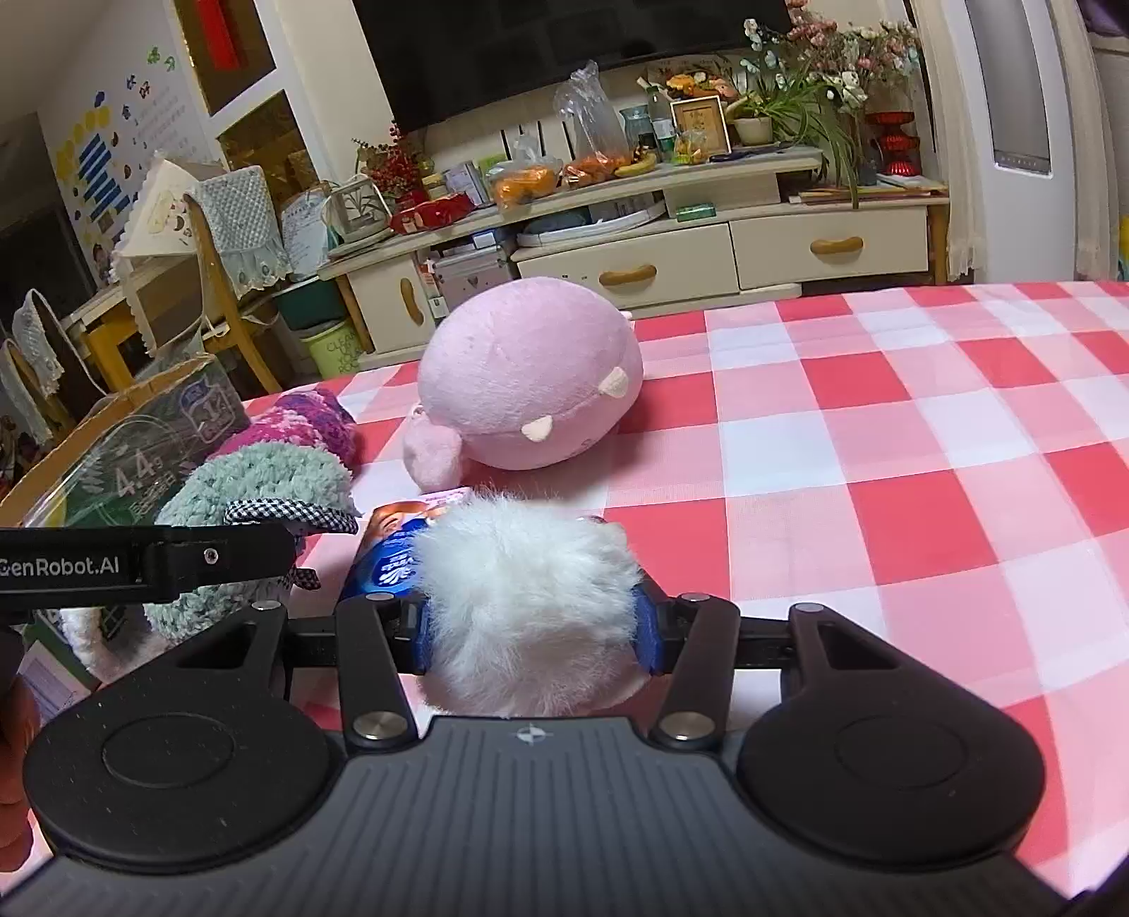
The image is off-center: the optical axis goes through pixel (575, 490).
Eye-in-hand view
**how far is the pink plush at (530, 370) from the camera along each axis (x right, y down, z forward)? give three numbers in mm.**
[-4, -35, 223]

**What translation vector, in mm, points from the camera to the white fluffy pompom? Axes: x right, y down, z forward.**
[-3, 28, 108]

